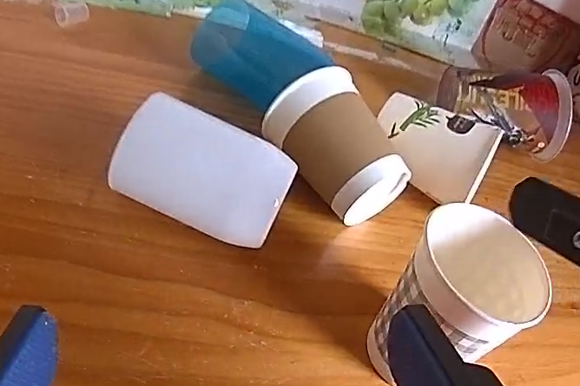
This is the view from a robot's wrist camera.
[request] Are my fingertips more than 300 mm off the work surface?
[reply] no
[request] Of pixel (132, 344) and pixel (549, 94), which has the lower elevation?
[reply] pixel (132, 344)
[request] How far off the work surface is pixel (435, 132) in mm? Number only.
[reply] 53
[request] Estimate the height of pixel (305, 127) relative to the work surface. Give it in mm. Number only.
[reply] 45
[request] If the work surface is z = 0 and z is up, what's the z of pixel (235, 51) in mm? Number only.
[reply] 39
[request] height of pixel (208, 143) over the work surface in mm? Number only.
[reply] 53
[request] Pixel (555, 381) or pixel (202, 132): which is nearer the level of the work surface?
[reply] pixel (555, 381)
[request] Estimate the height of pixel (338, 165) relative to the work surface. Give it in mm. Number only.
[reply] 40
